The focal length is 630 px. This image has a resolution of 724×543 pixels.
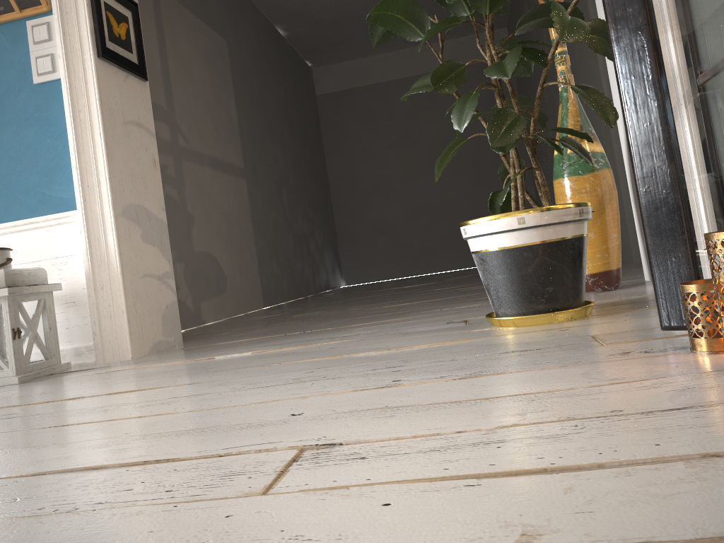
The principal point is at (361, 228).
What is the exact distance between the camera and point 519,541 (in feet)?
1.50

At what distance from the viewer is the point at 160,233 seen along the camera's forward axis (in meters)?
2.72

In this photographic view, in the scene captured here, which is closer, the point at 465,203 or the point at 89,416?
the point at 89,416

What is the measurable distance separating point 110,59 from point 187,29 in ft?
7.06

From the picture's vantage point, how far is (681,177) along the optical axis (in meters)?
1.13

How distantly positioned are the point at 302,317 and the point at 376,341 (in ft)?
5.02

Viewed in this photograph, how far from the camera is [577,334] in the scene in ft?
4.51

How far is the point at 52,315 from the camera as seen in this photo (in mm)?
2328

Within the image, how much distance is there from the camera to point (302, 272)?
648cm

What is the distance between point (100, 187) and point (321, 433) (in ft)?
6.15

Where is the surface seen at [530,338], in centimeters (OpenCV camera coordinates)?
(38, 25, 142)

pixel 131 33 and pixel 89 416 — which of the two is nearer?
pixel 89 416

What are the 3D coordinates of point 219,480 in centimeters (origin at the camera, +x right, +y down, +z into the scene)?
(-16, 28, 70)

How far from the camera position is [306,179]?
7254 mm

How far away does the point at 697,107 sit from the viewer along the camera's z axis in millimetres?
1099

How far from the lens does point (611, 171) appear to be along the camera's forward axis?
2.23 metres

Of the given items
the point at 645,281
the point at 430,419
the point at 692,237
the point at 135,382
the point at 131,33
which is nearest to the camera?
the point at 430,419

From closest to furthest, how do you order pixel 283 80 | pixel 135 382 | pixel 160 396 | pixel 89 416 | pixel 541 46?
pixel 89 416
pixel 160 396
pixel 135 382
pixel 541 46
pixel 283 80

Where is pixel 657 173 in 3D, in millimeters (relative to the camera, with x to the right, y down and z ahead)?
(547, -102, 1156)

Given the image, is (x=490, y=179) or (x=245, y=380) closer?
(x=245, y=380)

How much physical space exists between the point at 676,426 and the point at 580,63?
3879 mm

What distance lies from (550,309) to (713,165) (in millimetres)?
618

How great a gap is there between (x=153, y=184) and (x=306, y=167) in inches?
183
